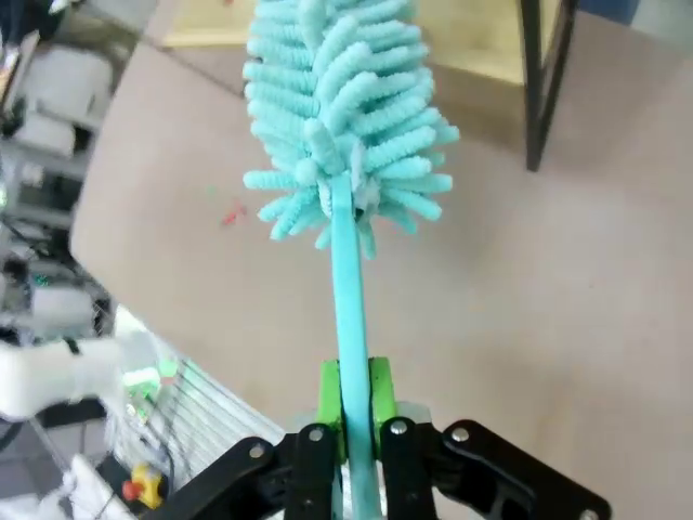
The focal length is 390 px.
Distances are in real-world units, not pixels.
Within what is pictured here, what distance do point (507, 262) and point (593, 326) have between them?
0.346 ft

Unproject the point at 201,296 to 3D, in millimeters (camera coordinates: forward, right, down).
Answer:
(507, -184, 33)

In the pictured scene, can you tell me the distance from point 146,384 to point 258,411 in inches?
13.35

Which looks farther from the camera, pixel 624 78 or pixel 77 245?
pixel 77 245

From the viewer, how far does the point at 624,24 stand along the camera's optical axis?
279mm

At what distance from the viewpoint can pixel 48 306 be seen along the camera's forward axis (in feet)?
5.41

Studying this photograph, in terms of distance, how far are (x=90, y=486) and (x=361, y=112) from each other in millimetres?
1001

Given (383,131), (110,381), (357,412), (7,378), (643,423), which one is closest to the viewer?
(357,412)

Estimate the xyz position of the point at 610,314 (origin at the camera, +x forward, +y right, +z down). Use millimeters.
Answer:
(299, 248, 39)

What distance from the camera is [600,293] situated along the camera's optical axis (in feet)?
1.00

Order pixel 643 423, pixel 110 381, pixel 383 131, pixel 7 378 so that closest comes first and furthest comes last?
pixel 383 131 < pixel 643 423 < pixel 7 378 < pixel 110 381

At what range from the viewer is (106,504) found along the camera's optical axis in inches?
26.89

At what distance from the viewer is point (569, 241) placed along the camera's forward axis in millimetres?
325

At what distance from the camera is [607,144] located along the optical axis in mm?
302

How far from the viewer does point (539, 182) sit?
13.44 inches

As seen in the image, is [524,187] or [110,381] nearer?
[524,187]

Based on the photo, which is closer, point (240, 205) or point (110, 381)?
point (240, 205)

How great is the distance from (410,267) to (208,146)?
0.33 meters

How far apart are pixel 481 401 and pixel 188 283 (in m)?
0.40

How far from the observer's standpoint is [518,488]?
7.5 centimetres

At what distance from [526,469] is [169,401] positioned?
749 millimetres

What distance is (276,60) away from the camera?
5.79 inches

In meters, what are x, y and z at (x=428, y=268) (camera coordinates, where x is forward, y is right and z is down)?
(0.401, 0.092, -0.004)
